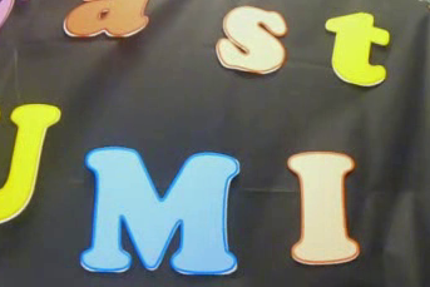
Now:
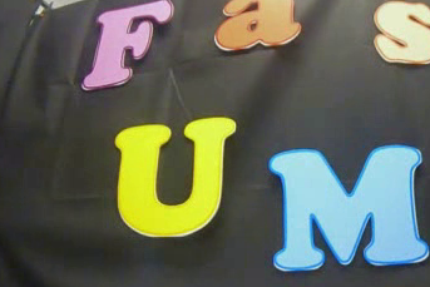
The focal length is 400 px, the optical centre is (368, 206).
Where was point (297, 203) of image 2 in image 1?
[109, 202]
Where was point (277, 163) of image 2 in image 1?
[94, 159]
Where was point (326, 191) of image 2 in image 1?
[139, 192]
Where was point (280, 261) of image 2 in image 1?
[87, 260]
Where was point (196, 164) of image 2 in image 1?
[16, 151]
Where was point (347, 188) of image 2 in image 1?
[160, 192]
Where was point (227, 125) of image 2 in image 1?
[52, 114]
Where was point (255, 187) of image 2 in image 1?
[71, 181]
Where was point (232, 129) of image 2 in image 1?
[56, 118]
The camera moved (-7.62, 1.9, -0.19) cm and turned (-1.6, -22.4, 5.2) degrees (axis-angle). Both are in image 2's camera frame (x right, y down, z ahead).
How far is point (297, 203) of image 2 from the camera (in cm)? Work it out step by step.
In image 1: (109, 202)
Lens distortion: too large to triangulate
Depth by eye ≈ 89.4 cm
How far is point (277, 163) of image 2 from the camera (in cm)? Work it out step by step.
In image 1: (94, 159)
Lens distortion: too large to triangulate
Depth by eye ≈ 90.2 cm
